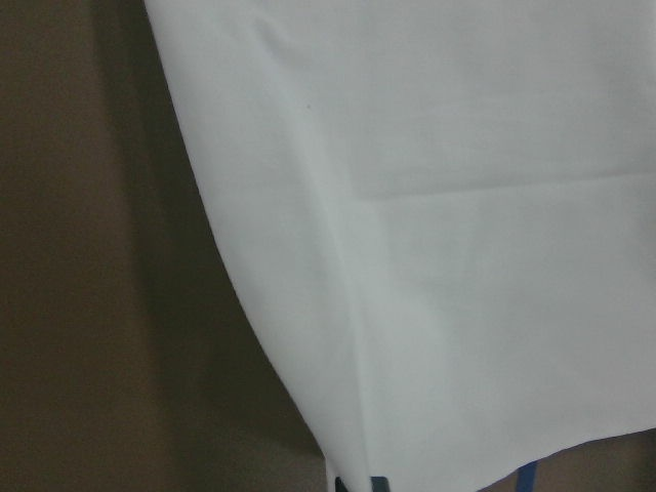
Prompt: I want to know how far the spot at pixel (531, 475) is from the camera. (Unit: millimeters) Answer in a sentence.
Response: In this image, the depth of the spot at pixel (531, 475) is roughly 226 mm.

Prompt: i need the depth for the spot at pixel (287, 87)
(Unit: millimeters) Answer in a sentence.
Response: The spot at pixel (287, 87) appears at a camera distance of 181 mm.

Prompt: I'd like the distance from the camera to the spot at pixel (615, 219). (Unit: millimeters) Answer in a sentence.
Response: The spot at pixel (615, 219) appears at a camera distance of 233 mm.

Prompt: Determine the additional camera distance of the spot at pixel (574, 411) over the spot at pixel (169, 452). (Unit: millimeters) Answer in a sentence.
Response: The extra depth of the spot at pixel (574, 411) over the spot at pixel (169, 452) is 49 mm.

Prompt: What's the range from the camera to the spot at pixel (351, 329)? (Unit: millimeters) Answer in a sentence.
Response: The depth of the spot at pixel (351, 329) is 187 mm.

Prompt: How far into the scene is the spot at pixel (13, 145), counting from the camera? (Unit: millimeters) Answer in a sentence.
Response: From where the picture was taken, the spot at pixel (13, 145) is about 160 mm away.

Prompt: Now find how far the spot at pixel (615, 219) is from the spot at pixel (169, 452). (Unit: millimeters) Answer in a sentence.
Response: In the real scene, the spot at pixel (169, 452) and the spot at pixel (615, 219) are separated by 227 mm, point to point.

